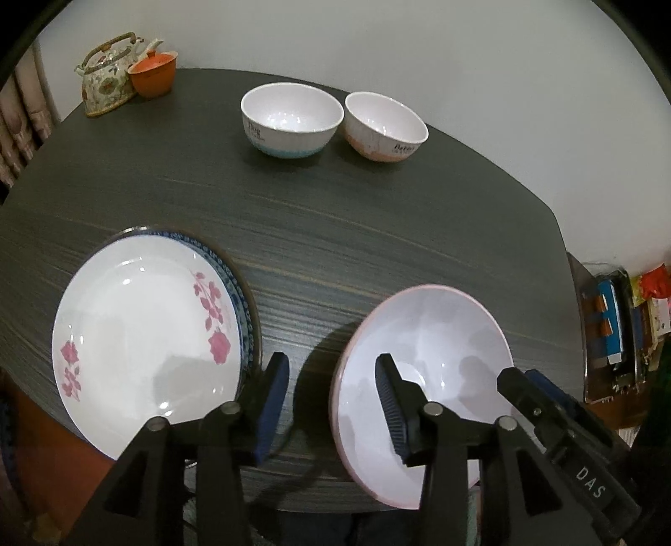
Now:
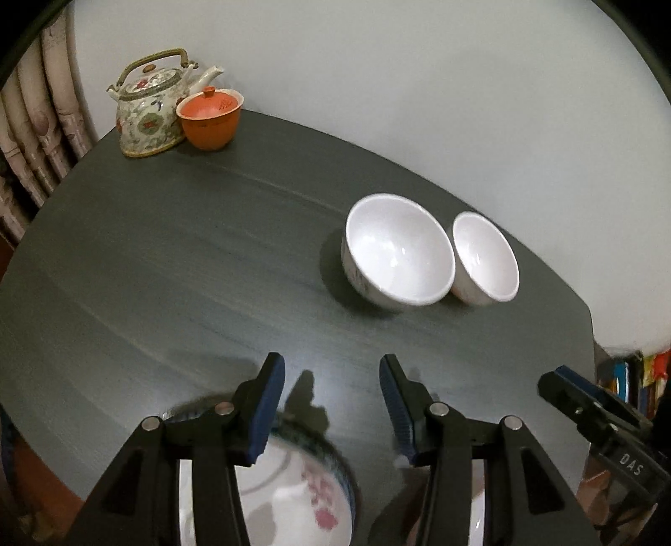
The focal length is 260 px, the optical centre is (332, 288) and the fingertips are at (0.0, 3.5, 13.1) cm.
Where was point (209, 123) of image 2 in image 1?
[151, 73]
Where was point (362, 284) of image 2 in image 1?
[256, 132]
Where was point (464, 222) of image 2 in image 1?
[362, 98]
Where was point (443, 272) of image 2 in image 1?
[332, 118]
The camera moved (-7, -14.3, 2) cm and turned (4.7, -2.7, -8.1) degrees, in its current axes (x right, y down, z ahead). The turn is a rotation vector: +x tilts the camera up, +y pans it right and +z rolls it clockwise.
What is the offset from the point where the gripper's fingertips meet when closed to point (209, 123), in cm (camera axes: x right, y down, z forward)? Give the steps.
In image 1: (151, 73)
Lens distortion: too large to triangulate
Depth by eye ≈ 21.9 cm
Right of the camera ≈ -13.5 cm
Down from the camera ≈ -18.1 cm
From the fingertips = (right, down, depth) - fingertips = (-13.5, -18.1, 21.9) - (0.0, 3.5, 13.1) = (-13.5, -21.6, 8.8) cm
Between the fingers? no
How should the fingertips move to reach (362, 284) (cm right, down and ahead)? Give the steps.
In image 1: (256, 132)
Lens distortion: too large to triangulate
Depth by eye ≈ 21.7 cm
Right of the camera = (x - centre x) * depth / focal length = (362 - 332) * 21.7 / 260 = 2.5 cm
Down from the camera = (y - centre y) * depth / focal length = (284 - 288) * 21.7 / 260 = -0.3 cm
From the fingertips = (right, down, depth) - fingertips = (2.5, -0.3, 21.7) - (0.0, 3.5, 13.1) = (2.5, -3.8, 8.6) cm
Between the fingers? no
